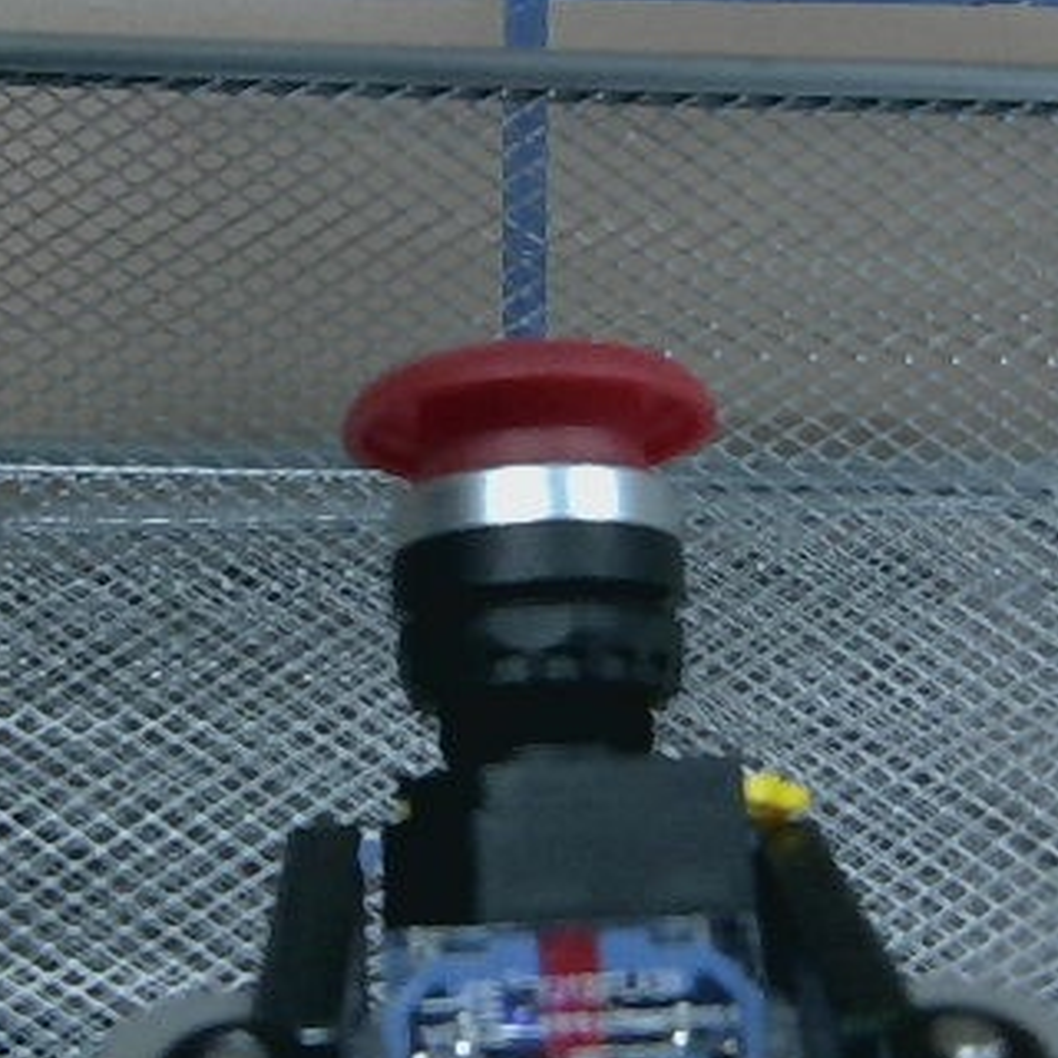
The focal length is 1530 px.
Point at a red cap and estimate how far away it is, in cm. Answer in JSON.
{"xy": [494, 405], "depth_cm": 16.5}
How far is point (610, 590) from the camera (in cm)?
15.6
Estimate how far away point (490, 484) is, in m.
0.16
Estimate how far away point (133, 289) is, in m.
0.34
